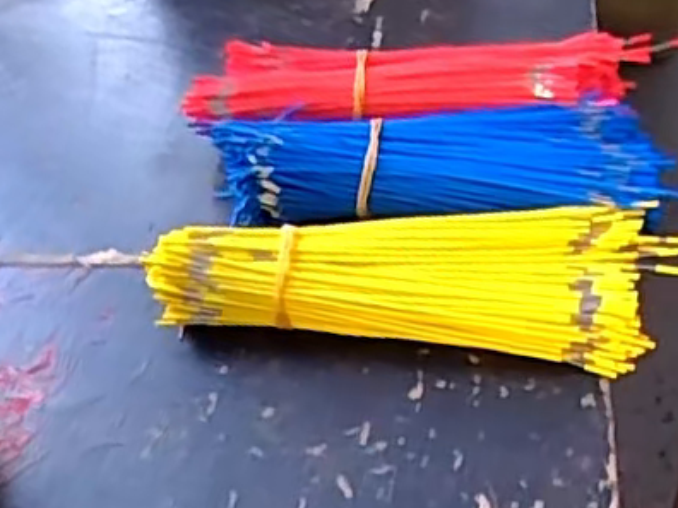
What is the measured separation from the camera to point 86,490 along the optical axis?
46.9cm

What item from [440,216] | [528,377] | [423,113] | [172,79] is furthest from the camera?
[172,79]

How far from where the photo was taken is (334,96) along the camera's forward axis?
60.7 cm

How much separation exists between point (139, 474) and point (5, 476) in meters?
0.065

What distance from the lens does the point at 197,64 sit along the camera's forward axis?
728 millimetres

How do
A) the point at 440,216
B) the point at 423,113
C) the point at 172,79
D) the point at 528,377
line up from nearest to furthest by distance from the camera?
the point at 528,377
the point at 440,216
the point at 423,113
the point at 172,79

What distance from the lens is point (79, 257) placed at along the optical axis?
582 mm

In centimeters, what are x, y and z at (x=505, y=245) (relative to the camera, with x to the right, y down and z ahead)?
(8.4, -0.4, 50.2)

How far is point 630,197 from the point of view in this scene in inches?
20.11

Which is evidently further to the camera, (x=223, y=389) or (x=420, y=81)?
(x=420, y=81)

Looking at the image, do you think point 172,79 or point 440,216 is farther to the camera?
point 172,79

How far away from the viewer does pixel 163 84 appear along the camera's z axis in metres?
0.716

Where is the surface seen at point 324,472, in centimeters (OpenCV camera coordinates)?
(-0.6, 9.8, 45.6)

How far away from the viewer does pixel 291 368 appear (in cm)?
50.2

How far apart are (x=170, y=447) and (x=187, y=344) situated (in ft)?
0.200

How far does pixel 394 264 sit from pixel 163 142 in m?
0.231

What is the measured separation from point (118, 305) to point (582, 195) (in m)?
0.252

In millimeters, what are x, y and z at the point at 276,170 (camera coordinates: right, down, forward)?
(-34, -46, 551)

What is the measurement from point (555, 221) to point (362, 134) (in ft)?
0.403

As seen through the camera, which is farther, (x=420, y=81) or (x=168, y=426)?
(x=420, y=81)

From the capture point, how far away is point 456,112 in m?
0.580

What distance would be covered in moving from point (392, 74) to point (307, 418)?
0.764ft

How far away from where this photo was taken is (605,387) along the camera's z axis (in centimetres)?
46.3
